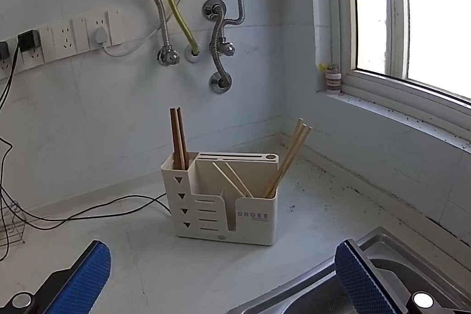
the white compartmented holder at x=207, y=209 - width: 21 cm
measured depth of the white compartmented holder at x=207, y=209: 53 cm
